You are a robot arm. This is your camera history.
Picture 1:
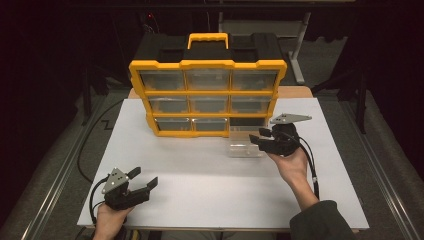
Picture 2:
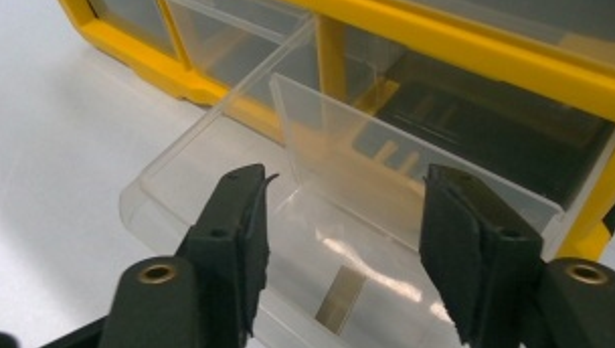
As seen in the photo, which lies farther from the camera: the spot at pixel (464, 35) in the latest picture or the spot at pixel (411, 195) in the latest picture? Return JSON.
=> {"estimate": "spot at pixel (411, 195) in the latest picture"}
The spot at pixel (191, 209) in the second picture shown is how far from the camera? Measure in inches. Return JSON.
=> {"estimate_in": 6.4}
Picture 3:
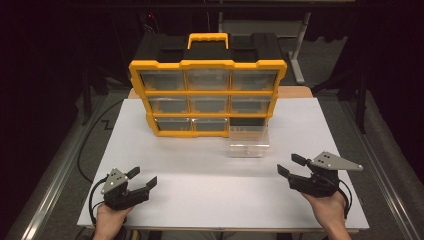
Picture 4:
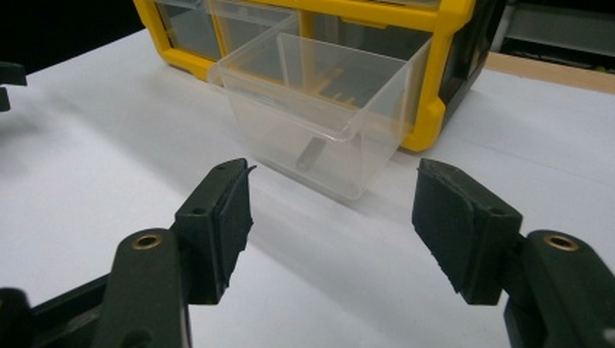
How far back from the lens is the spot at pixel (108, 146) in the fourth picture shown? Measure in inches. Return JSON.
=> {"estimate_in": 12.8}
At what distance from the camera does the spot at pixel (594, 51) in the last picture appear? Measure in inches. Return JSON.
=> {"estimate_in": 49.5}
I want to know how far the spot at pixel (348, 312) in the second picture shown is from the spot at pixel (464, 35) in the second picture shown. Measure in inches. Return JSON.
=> {"estimate_in": 5.3}
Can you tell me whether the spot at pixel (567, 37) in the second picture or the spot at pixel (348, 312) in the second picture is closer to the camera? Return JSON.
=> {"estimate": "spot at pixel (567, 37) in the second picture"}
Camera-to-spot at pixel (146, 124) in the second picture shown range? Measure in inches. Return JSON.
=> {"estimate_in": 12.2}
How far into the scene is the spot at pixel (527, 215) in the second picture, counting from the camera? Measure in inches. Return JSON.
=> {"estimate_in": 4.8}
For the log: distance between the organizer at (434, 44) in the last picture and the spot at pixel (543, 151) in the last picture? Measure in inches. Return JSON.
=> {"estimate_in": 6.2}
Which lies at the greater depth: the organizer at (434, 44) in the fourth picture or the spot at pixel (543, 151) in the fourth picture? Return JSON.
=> {"estimate": "spot at pixel (543, 151) in the fourth picture"}
